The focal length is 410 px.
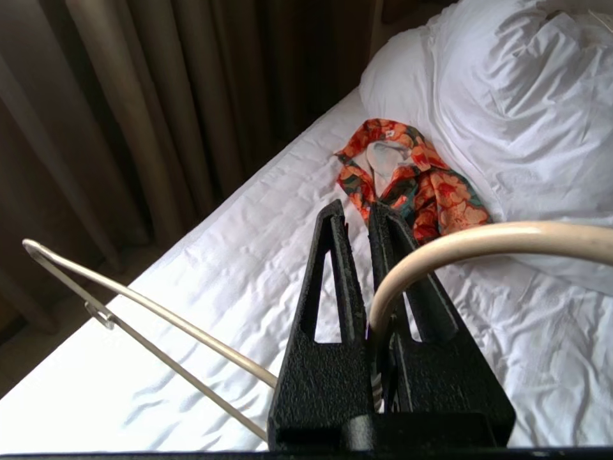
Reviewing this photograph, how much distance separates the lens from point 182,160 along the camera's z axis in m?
1.680

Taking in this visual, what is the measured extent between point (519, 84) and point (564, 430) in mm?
621

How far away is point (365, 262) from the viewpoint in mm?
873

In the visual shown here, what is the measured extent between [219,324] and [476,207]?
1.852 ft

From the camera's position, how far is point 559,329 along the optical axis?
74.3 cm

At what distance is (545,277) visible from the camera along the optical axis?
82.4 cm

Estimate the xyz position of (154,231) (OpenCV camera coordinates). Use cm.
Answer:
(-67.7, 0.8, 186.9)

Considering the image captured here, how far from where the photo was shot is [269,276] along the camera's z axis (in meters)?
0.856

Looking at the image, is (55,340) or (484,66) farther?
(55,340)

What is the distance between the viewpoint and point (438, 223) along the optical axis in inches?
32.85

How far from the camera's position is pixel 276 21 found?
173.3 cm

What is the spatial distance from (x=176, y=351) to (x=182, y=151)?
42.49 inches

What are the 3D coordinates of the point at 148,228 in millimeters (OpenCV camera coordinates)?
(-700, -6, 1864)

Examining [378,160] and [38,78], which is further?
[38,78]

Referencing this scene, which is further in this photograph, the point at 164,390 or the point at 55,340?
the point at 55,340

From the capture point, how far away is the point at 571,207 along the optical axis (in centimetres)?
74.8

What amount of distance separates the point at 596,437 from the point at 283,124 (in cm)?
172.9
